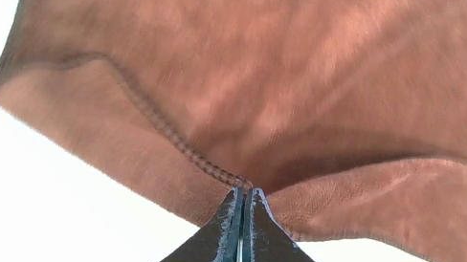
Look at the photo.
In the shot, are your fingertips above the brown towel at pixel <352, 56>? no
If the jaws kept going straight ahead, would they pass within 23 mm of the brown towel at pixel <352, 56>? no
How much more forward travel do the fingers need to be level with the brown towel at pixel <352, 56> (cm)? 9.5 cm
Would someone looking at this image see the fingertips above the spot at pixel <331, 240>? yes
